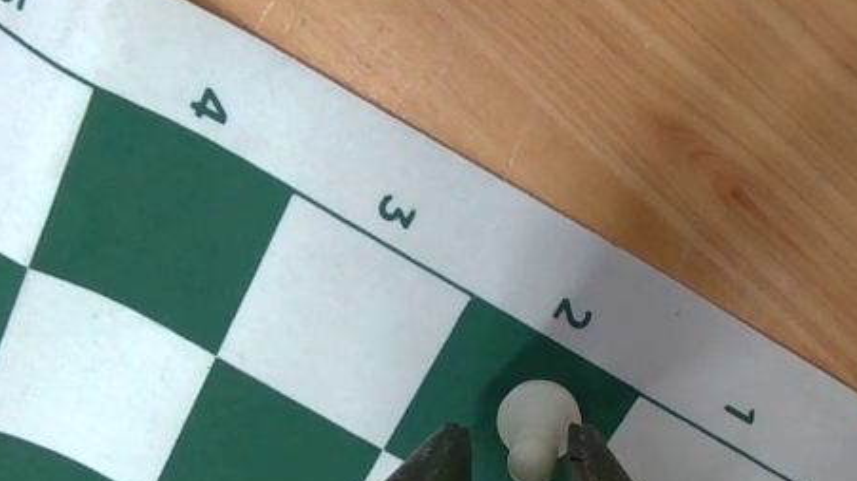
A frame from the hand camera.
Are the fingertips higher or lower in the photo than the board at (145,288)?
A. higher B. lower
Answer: B
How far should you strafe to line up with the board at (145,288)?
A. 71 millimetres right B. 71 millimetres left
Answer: B
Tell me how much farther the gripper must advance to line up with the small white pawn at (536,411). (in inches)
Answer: 0.3 inches
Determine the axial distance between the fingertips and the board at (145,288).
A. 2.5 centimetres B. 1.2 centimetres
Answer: A
